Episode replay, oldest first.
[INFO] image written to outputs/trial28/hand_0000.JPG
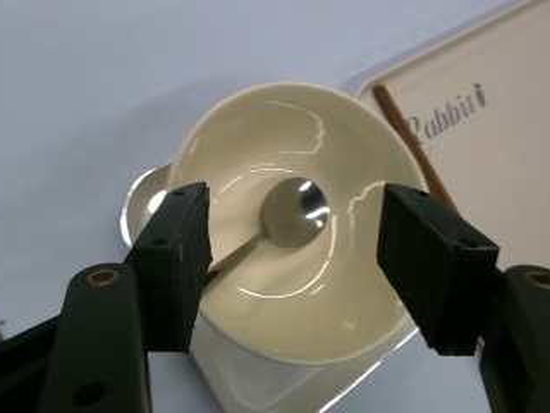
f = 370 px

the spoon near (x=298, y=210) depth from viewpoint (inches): 8.3
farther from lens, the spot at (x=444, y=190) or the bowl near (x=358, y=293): spot at (x=444, y=190)
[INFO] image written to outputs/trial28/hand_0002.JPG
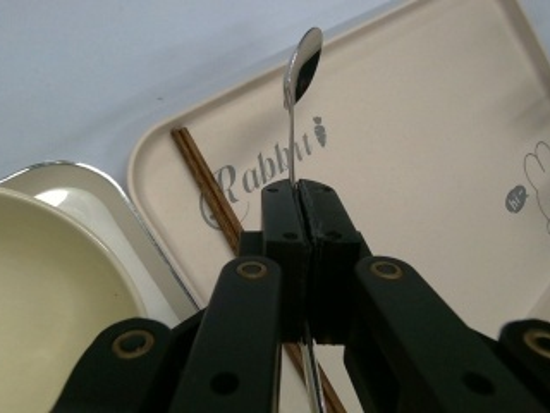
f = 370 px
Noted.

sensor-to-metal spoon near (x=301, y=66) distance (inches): 7.3
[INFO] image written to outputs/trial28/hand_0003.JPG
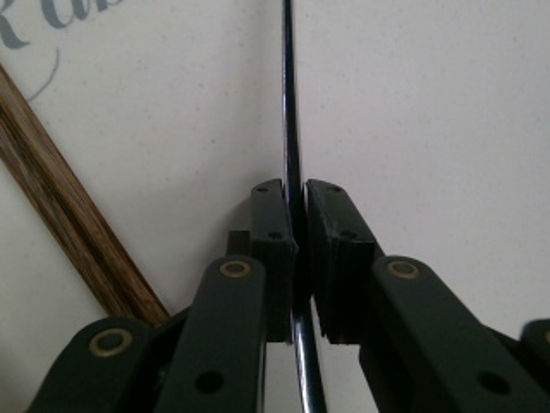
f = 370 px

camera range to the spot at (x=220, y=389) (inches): 1.9
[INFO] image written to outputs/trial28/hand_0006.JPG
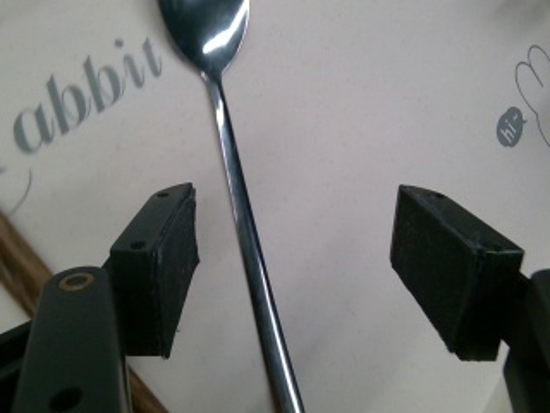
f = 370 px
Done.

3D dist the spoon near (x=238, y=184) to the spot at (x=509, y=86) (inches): 7.4
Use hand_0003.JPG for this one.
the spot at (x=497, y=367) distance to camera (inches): 2.0
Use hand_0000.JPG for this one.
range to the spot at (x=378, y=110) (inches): 10.3
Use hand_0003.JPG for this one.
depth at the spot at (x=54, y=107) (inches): 3.5
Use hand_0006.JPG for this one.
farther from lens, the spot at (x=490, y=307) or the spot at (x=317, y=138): spot at (x=317, y=138)
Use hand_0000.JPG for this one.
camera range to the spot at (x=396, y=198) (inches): 3.8
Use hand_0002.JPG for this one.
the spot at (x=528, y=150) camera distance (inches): 13.3
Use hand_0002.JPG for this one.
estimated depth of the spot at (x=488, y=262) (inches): 11.6
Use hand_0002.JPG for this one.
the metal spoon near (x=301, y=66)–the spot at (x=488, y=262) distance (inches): 8.6
